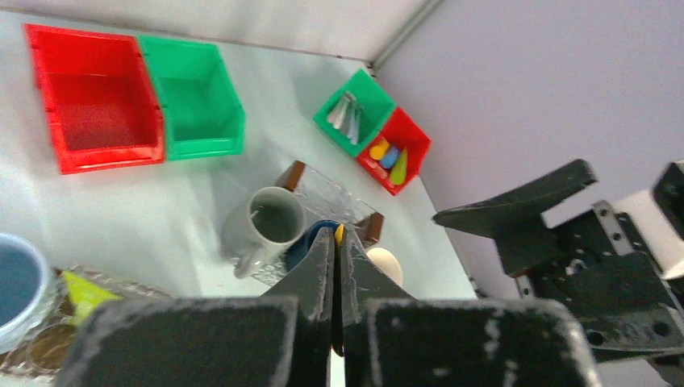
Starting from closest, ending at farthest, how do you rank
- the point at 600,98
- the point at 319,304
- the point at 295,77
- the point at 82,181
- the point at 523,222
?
the point at 319,304 → the point at 523,222 → the point at 82,181 → the point at 600,98 → the point at 295,77

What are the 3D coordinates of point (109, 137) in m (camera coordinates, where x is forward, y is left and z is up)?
(0.491, 0.336, 0.081)

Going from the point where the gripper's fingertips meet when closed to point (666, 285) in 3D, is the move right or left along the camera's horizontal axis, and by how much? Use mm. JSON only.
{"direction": "right", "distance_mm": 196}

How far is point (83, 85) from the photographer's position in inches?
19.70

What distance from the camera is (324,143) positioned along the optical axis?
0.750m

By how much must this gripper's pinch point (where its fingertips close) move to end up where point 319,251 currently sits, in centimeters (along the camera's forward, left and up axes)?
(-3.6, 0.7, 0.0)

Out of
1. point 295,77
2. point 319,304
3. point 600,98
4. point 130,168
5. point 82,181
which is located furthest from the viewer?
point 295,77

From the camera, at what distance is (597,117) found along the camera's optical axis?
65.2 cm

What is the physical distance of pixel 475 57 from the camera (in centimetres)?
80.5

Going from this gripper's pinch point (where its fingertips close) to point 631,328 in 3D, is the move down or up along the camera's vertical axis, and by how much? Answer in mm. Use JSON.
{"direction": "down", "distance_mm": 61}

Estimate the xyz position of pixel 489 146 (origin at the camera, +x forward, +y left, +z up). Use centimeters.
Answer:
(81.0, -33.8, 11.2)

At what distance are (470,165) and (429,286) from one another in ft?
1.034

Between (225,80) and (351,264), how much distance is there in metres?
0.537

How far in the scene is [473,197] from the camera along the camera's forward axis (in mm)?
851

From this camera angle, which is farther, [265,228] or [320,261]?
[265,228]

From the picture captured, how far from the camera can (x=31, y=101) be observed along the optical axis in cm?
45.8

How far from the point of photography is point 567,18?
0.668 m

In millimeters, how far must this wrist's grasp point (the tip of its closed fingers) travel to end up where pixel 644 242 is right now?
216

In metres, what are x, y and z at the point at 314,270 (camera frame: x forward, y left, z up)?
(0.096, 0.008, -0.021)

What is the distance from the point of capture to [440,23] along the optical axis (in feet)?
2.812

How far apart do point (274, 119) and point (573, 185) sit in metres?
0.557

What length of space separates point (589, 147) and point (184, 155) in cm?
72.9

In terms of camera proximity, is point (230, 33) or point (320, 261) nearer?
point (320, 261)

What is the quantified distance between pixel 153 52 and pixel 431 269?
0.668 metres

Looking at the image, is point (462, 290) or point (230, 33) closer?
point (230, 33)

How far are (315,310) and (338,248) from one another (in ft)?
0.176

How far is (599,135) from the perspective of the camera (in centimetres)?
65.2
